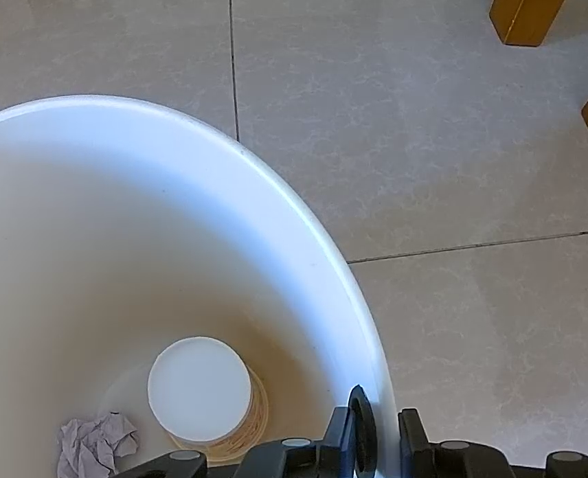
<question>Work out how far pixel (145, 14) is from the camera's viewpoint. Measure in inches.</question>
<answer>19.9</answer>
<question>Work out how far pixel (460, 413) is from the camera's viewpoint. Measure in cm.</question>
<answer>32.2</answer>
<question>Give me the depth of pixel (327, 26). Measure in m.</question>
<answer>0.486</answer>
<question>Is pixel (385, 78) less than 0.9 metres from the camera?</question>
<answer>Yes.</answer>
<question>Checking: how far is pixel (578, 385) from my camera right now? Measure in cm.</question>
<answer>32.5</answer>
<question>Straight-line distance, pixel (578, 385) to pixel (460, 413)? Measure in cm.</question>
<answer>9.7</answer>
